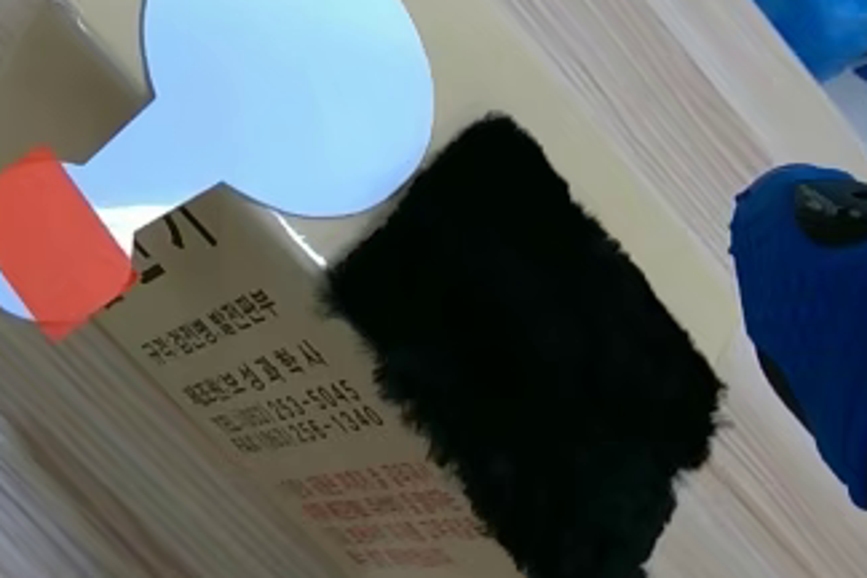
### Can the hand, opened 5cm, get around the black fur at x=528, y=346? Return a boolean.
False

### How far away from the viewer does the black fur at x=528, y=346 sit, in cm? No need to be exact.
22cm from the camera.

